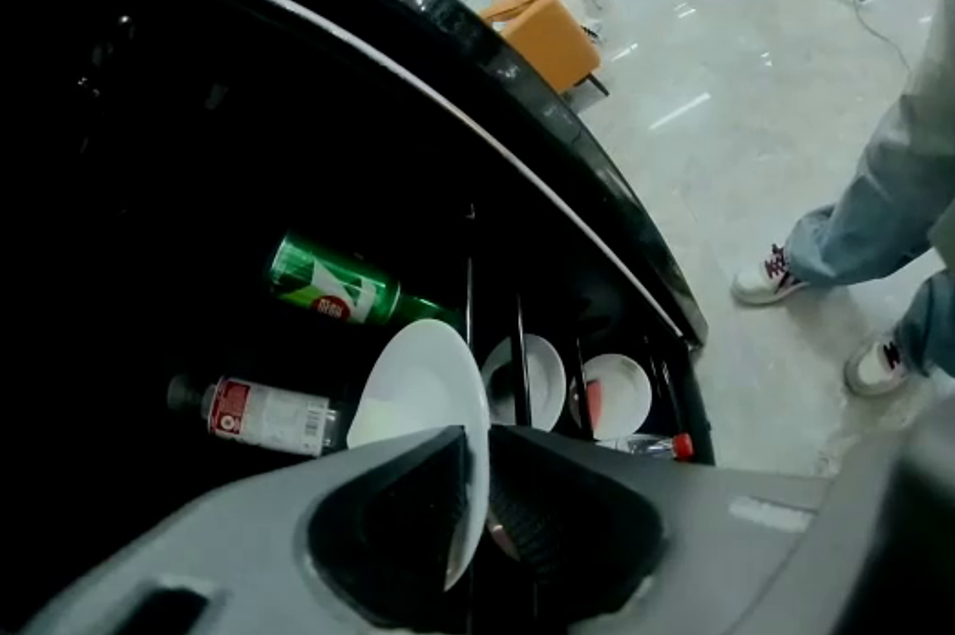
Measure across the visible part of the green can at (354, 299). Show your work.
Actual span ≈ 5.2 cm
Opposite edges: (346, 320), (368, 265)
Apparent span = √((368 - 346)² + (320 - 265)²) = 59 px
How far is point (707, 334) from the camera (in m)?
0.51
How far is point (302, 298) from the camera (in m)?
0.21
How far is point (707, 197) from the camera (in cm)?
61.7
